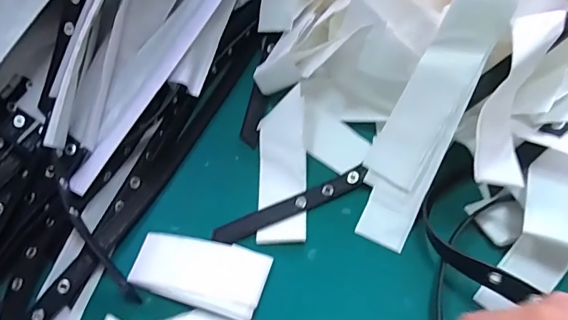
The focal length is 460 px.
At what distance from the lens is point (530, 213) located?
38.5 centimetres

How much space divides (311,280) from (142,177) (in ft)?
0.641

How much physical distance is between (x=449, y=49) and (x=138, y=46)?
1.040ft

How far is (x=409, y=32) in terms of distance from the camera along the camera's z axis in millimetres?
415

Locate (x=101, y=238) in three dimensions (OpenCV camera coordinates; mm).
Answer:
(-170, 73, 424)

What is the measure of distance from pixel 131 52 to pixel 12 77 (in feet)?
0.398

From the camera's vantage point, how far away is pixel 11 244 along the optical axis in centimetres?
40.7

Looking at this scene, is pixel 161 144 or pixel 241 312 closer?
pixel 241 312

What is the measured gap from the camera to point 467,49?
0.397 meters

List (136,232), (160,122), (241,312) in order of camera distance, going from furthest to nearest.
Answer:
(160,122) > (136,232) > (241,312)

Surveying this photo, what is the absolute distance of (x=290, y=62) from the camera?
0.472m

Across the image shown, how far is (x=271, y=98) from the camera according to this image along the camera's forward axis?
1.660 ft

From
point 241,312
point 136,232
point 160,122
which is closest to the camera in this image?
point 241,312

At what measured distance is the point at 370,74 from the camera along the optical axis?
44.2 cm

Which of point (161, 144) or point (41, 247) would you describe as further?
point (161, 144)

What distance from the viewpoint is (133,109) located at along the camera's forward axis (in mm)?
459

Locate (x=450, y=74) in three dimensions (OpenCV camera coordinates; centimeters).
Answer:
(14.6, -7.4, 40.3)

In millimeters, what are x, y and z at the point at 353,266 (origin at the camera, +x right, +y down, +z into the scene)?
(63, 98, 418)

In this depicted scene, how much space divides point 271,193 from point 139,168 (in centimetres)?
13.6

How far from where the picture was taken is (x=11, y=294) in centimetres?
39.7

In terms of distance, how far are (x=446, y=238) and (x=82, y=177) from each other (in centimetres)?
34.6

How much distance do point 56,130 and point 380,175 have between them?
0.301 meters
